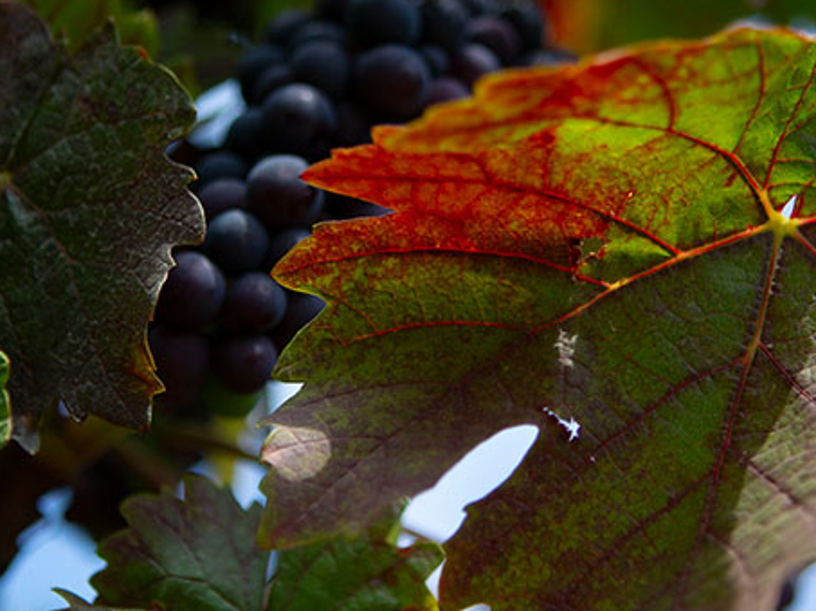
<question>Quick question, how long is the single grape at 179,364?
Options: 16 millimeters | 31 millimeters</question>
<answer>16 millimeters</answer>
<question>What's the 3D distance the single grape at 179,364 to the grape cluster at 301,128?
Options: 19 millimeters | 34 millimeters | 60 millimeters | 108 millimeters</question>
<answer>60 millimeters</answer>
